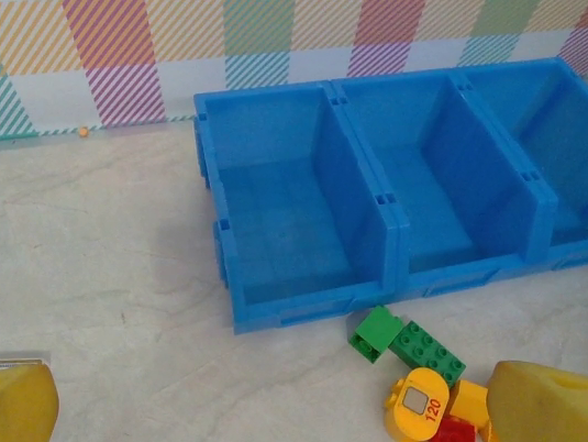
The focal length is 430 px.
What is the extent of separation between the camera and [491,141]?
464 mm

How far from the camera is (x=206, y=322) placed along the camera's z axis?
0.427 meters

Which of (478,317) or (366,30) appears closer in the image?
(478,317)

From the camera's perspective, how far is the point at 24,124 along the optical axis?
55.0cm

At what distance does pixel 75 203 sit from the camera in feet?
1.614

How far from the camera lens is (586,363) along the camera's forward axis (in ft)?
1.465

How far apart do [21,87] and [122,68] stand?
0.411 ft

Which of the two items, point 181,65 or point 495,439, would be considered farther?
point 181,65

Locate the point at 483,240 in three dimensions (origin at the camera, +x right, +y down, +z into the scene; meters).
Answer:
(0.214, 0.022, 0.502)

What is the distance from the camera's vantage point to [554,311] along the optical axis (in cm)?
47.7

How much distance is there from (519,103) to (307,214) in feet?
1.093

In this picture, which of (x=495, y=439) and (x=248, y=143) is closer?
(x=495, y=439)

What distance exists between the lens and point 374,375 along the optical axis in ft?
1.364

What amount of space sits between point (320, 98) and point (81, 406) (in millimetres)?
391

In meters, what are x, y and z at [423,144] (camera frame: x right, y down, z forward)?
(0.171, -0.101, 0.581)

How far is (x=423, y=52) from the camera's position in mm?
632

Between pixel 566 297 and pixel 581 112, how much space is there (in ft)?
0.725

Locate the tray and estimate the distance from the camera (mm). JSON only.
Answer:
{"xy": [301, 233], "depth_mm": 496}
